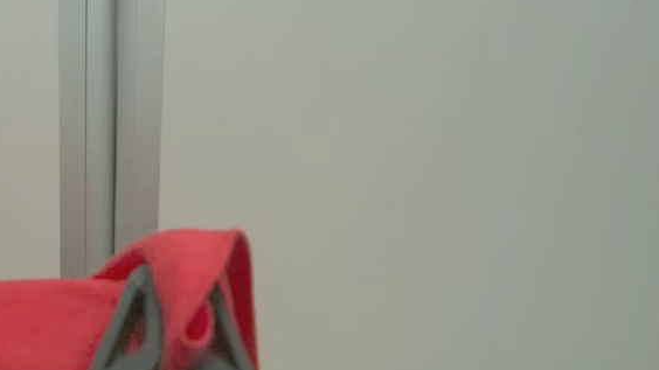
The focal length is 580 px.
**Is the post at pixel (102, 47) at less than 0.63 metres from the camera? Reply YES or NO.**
YES

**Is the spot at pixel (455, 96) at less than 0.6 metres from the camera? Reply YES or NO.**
YES

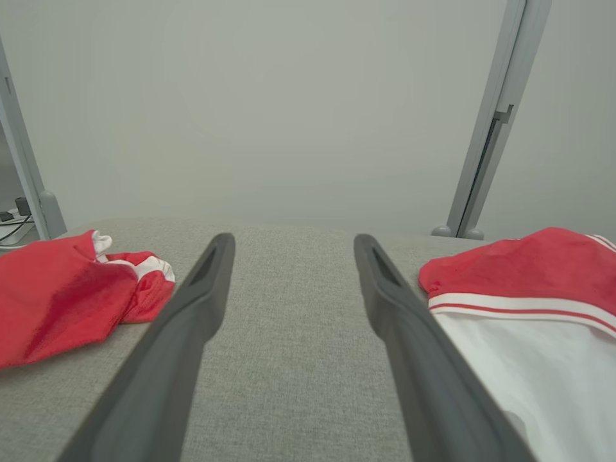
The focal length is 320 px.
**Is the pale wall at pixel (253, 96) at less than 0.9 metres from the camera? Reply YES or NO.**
YES

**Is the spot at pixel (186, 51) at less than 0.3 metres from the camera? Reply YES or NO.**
NO

